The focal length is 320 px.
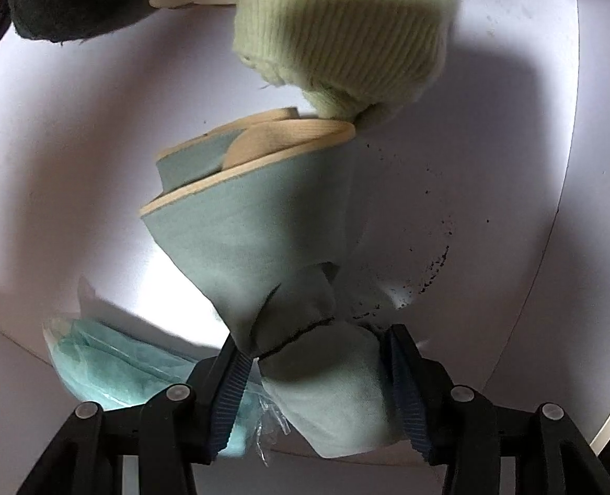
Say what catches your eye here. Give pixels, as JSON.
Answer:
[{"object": "bagged teal cloth", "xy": [121, 362]}, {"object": "light green knit hat", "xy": [350, 1]}, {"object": "grey-green slipper", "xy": [256, 242]}]

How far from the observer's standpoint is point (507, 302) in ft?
0.60

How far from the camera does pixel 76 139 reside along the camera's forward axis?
119 millimetres

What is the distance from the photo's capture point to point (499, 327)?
0.19 metres

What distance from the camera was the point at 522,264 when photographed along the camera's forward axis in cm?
17.7
